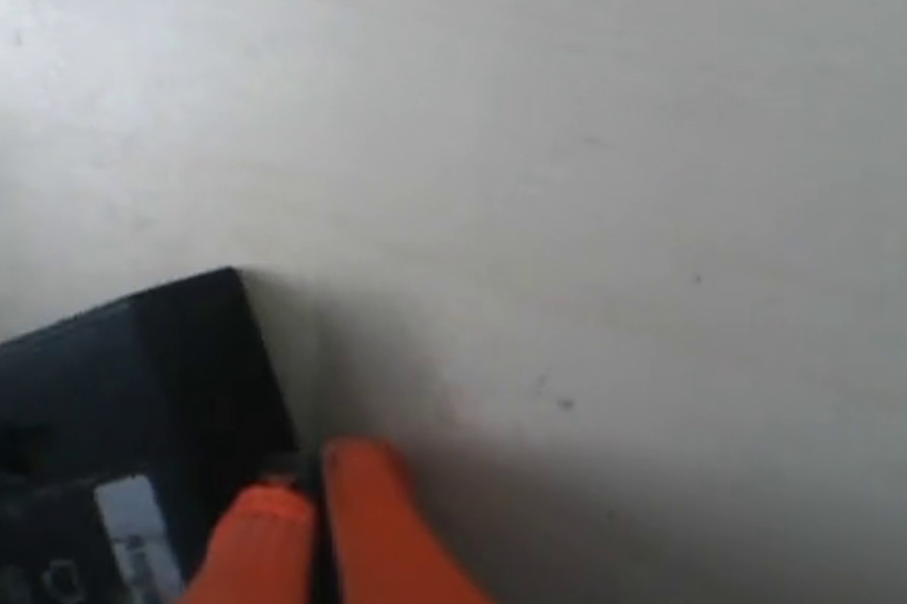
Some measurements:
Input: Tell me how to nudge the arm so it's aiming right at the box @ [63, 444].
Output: 3.1 centimetres to the left and 1.0 centimetres up.
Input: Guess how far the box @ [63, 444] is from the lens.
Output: The camera is 12.0 centimetres from the box @ [63, 444].
